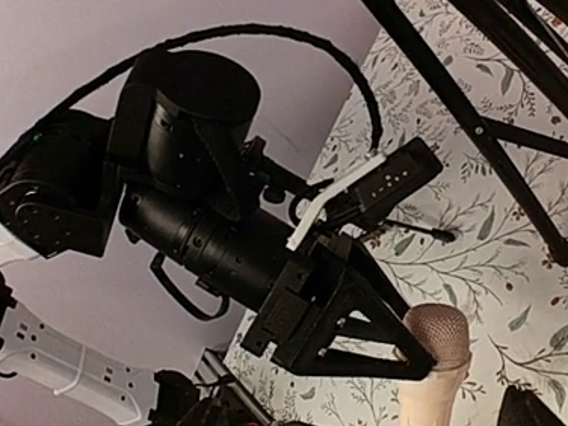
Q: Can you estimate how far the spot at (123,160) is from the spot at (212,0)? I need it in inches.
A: 23.4
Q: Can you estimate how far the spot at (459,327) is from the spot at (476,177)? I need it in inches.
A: 9.3
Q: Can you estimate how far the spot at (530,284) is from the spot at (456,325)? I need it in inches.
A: 5.1
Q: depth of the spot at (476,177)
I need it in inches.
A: 19.2
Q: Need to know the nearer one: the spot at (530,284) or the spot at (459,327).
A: spot at (459,327)
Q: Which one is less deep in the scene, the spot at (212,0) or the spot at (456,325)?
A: spot at (456,325)
